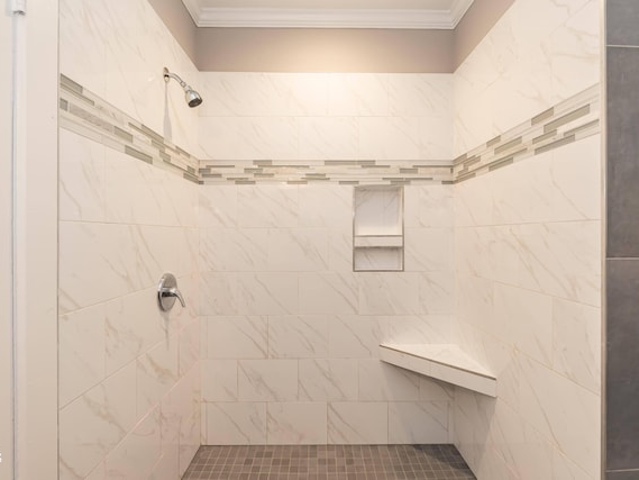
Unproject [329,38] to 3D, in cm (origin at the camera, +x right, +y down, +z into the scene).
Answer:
(6, -120, 209)

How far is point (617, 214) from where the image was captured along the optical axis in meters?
0.98

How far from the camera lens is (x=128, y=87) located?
133cm

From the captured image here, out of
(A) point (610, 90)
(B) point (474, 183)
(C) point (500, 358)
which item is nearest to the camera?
(A) point (610, 90)

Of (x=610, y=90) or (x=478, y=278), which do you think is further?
(x=478, y=278)

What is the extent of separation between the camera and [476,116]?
5.92ft

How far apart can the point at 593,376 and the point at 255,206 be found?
1714 millimetres

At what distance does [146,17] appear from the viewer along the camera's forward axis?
1453 millimetres

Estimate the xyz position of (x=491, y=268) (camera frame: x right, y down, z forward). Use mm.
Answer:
(819, 133, 1661)

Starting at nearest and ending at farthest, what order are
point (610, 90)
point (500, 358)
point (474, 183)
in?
point (610, 90) → point (500, 358) → point (474, 183)

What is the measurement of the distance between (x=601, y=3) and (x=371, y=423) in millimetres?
2130

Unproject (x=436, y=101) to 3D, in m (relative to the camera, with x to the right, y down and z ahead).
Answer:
(0.70, -0.83, 2.10)

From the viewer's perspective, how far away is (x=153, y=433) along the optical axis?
4.96ft

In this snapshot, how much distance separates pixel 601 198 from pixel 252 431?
81.0 inches

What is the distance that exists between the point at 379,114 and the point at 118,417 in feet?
6.34

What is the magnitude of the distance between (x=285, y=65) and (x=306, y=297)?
138 centimetres

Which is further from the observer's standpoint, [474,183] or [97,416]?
[474,183]

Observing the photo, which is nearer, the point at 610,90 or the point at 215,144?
the point at 610,90

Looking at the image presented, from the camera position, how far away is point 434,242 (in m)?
2.12

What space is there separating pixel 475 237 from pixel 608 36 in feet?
3.38

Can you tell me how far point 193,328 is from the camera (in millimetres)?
2005

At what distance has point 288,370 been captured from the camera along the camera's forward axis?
2.09 m

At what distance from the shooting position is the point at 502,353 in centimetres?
154
